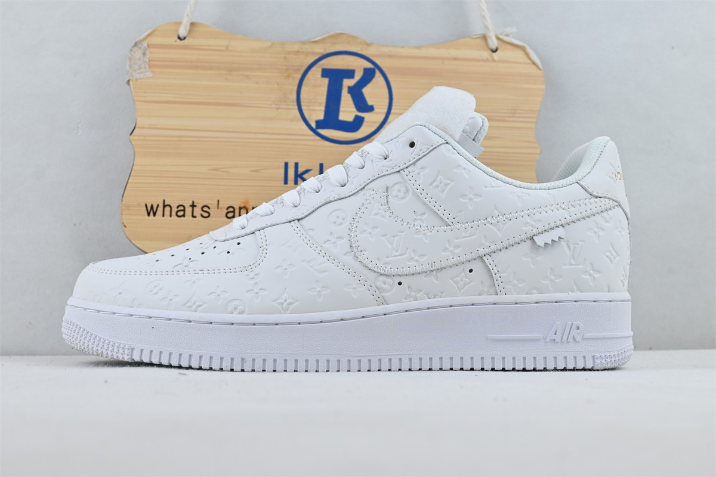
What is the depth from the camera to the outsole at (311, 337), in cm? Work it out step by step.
Edge pixels: (64, 333), (630, 333)
Real size across the line of sight ≈ 30.3 cm
Size in the image = 630 - 64 = 566 px
Focal length ≈ 900 px
Distance from the camera = focal length * real size / size in the image = 900 * 30.3 / 566 = 48.2 cm
